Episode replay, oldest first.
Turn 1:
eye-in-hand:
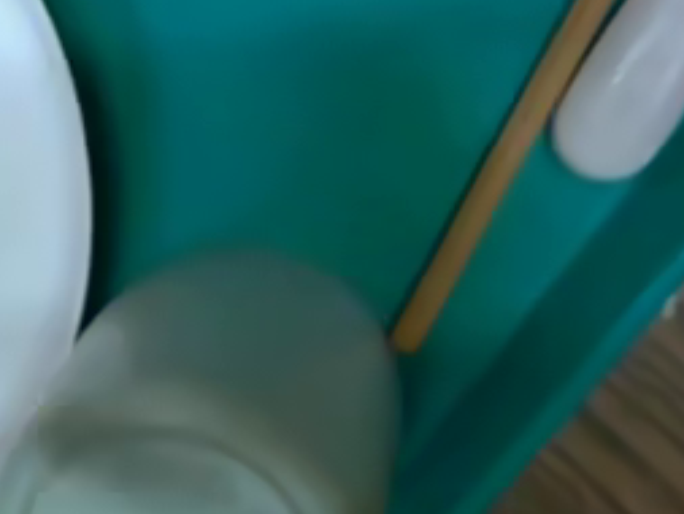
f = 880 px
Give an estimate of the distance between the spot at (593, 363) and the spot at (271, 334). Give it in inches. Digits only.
2.8
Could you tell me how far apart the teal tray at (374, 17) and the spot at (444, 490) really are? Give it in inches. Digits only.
4.1
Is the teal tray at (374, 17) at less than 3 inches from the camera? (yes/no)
No.
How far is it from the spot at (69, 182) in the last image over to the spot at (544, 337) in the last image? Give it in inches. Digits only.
4.3
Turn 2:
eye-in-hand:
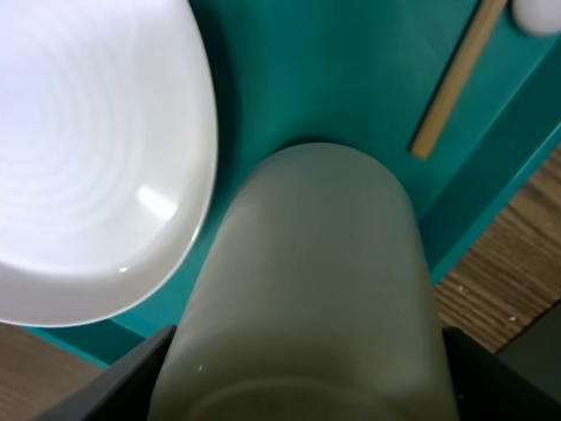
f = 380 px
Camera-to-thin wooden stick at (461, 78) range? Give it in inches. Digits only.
5.0
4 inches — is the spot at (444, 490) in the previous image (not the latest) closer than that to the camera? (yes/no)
No.
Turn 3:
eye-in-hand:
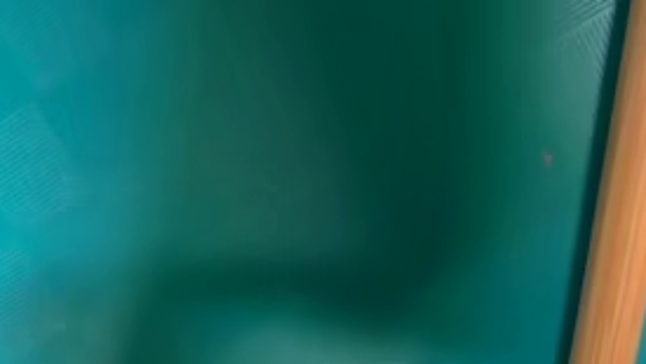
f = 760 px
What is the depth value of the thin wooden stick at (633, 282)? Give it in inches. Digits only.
3.2
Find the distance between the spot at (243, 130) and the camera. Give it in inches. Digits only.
3.5
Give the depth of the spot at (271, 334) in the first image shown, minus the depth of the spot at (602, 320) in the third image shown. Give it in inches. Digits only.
2.8
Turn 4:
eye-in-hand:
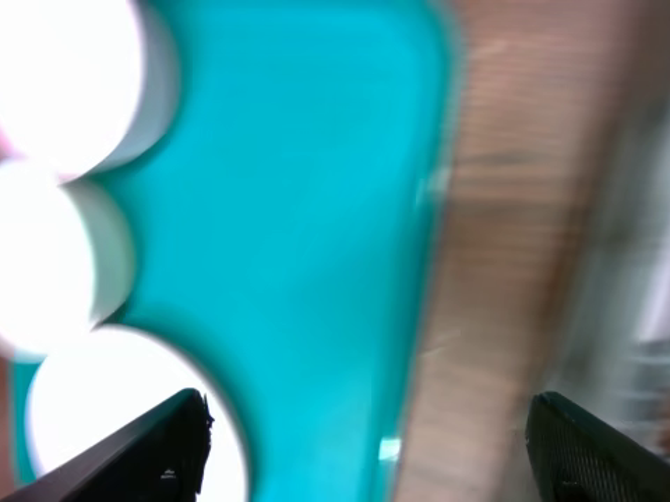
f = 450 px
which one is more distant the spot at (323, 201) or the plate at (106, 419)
plate at (106, 419)
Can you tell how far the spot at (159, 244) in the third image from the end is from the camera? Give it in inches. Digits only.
6.6
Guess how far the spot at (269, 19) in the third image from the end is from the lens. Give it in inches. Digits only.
5.3
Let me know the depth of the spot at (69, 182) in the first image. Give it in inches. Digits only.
7.3
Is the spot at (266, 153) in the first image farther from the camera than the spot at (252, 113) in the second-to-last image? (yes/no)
Yes.
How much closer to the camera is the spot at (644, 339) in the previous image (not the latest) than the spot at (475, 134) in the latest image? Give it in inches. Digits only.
5.5
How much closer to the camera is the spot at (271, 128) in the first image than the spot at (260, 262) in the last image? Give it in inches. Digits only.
3.4
